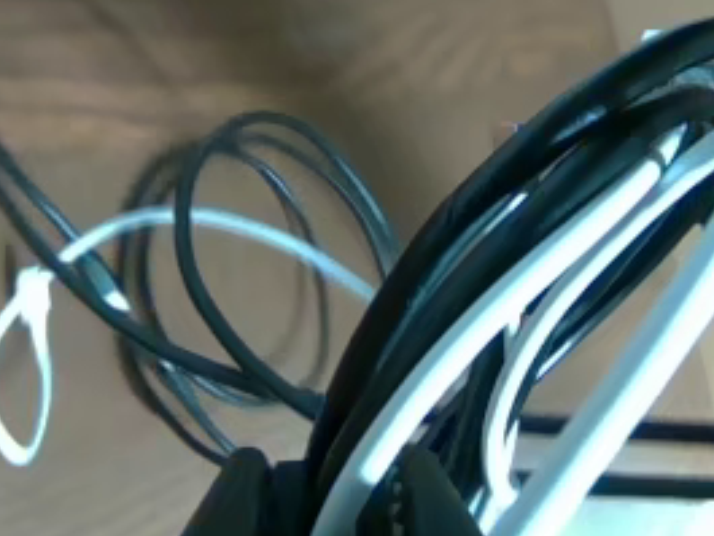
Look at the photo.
Let me know the depth of pixel (550,90). [m]
0.764 m.

How far into the scene is pixel (295,219), counting from the camera? [m]
0.472 m.

How far away does pixel (98,33) sit from the point where this was shot? [m]
0.383 m.

